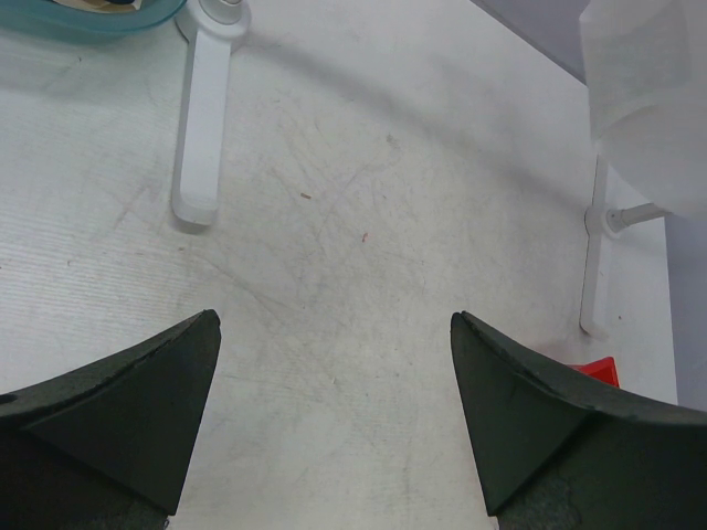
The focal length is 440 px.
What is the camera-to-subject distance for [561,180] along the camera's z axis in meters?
0.632

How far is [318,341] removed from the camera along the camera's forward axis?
1.268 feet

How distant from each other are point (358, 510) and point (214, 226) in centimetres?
27.6

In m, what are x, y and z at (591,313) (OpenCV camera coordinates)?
(0.330, 0.059, 0.591)

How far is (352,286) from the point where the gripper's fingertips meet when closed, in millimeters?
265

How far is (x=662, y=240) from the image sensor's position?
30.42 inches

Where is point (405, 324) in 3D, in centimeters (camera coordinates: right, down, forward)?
(5.5, 5.5, 44.1)

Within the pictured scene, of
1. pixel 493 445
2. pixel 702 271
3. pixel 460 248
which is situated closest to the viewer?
pixel 493 445

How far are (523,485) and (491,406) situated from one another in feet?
0.073

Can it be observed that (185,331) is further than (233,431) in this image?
No

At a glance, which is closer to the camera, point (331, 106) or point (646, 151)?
point (646, 151)

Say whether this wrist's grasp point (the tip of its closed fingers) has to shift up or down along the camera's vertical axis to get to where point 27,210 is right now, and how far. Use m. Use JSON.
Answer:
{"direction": "up", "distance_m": 0.057}

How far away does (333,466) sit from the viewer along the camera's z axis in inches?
14.76

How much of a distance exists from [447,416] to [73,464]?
0.424 m

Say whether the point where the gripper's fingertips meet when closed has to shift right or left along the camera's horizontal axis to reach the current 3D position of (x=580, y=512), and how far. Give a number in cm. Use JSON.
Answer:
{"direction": "right", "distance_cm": 4.2}

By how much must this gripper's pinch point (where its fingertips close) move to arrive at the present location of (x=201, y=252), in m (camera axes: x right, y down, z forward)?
(-0.114, -0.031, 0.196)

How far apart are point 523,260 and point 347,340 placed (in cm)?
28.2

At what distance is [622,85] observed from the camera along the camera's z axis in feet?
1.160

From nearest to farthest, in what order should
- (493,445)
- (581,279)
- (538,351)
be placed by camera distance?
(493,445)
(538,351)
(581,279)

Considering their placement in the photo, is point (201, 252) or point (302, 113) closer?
point (201, 252)

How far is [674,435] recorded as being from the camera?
0.047m

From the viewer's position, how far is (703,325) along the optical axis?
770 mm

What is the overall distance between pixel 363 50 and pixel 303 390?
0.359 meters

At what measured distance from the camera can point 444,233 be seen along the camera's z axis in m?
0.489

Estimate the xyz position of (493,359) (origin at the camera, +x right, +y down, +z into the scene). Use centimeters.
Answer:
(3.5, 2.2, 10.6)

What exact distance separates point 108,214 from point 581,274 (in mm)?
595

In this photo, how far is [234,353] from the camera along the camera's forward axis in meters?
0.347
